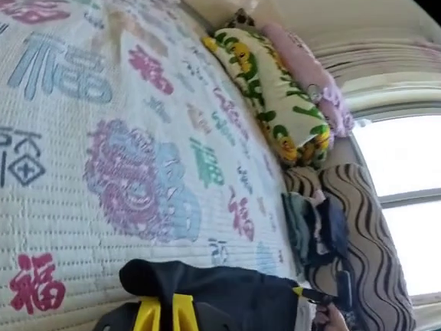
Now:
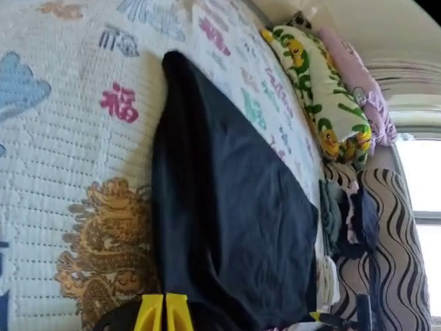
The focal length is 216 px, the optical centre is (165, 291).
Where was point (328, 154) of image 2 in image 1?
[287, 159]
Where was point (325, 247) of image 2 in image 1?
[296, 265]
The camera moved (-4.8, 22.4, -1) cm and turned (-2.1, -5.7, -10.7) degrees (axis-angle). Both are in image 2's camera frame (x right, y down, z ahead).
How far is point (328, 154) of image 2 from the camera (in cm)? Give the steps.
Match in image 1: (287, 159)
Lens distortion: too large to triangulate
Depth ≈ 120.1 cm
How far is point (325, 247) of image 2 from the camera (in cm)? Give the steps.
Match in image 1: (296, 265)
Lens distortion: too large to triangulate
Depth ≈ 104.7 cm
